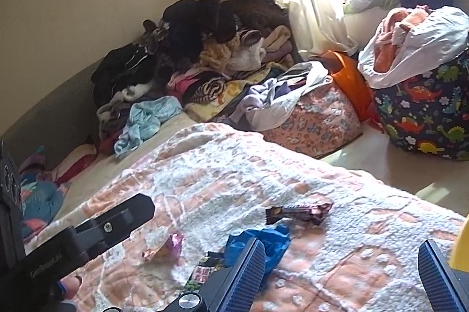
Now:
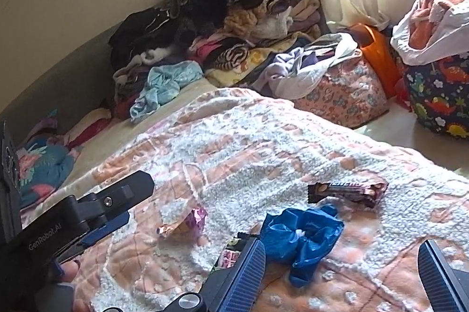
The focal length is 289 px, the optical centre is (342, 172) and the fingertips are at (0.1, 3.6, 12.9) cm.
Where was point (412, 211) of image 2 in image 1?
[352, 225]
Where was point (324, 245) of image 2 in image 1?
[274, 257]
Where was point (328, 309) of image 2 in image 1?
[279, 310]
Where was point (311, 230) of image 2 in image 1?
[265, 246]
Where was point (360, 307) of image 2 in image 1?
[304, 307]
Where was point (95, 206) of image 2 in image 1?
[94, 233]
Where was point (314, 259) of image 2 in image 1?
[266, 269]
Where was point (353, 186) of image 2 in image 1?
[301, 208]
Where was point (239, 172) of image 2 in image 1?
[211, 202]
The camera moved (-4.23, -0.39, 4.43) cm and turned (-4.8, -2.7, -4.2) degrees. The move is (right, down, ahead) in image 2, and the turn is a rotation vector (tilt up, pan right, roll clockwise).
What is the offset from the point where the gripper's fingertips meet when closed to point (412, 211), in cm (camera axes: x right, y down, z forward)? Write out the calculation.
In image 1: (352, 225)
Lens distortion: small
Corrected for the turn = (352, 225) rotated by (4.8, 2.7, 4.2) degrees = (362, 201)
Shift in x = 362 - 412 = -50 px
Pixels from centre = 362 - 342 = 20 px
Depth = (focal length * move right - pixels from centre * move ahead) / shift = (289 * (-4.23) - 20 * 4.43) / (-50) = (-1222.47 - 88.6) / (-50) = -1311.07 / (-50) = 26.2 cm
Right of the camera: about 6.5 cm
Down from the camera: about 3.6 cm
Offset = (right, down, depth) - fingertips = (6.5, 3.6, 26.2) - (0.1, 3.6, 12.9) = (6.4, 0.0, 13.3) cm
Between the fingers? no
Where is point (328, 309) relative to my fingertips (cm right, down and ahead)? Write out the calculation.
In image 1: (279, 310)
Lens distortion: too large to triangulate
Depth by eye: about 19.8 cm
Right of the camera: about -1.0 cm
Down from the camera: about 10.2 cm
Offset = (right, down, depth) - fingertips = (-1.0, 10.2, 19.8) - (0.1, 3.6, 12.9) = (-1.1, 6.6, 6.9) cm
Between the fingers? no
